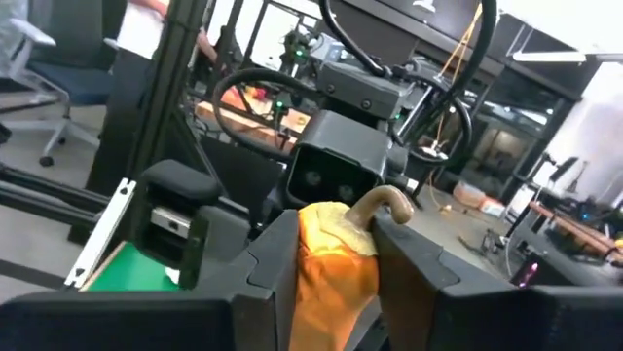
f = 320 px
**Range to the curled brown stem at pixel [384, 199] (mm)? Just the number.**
94

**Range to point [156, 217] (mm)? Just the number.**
168

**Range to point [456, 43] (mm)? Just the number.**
4057

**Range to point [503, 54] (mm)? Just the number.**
4242

